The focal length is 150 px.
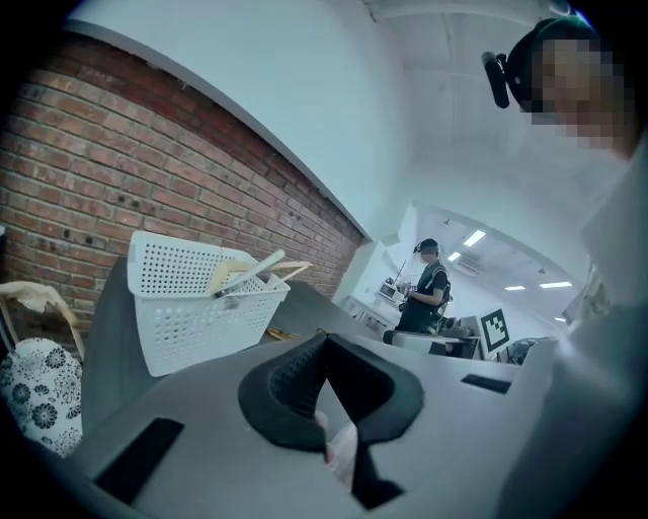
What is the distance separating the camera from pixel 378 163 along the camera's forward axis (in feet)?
3.779

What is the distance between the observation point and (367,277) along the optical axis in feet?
6.382

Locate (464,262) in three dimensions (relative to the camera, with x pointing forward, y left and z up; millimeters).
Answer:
(4337, -4902, -119)

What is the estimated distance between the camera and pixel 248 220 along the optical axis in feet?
2.353

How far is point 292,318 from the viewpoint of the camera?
66.4cm

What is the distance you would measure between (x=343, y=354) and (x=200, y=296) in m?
0.226

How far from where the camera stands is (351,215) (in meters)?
1.190

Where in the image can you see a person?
(425, 294)

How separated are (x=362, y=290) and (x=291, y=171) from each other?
1.704m

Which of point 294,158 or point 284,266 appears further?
point 294,158

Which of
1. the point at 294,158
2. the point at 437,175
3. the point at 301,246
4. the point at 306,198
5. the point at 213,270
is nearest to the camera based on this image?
the point at 213,270

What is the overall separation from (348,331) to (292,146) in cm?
96.6

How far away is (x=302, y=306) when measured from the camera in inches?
32.79

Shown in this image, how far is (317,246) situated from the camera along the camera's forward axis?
1.239 meters

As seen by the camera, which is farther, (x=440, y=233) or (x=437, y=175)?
(x=440, y=233)

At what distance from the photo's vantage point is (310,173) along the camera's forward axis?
29.58 inches

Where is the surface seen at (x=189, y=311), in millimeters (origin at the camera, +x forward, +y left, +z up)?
(185, 212, -83)

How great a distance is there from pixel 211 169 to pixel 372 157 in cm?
109.5
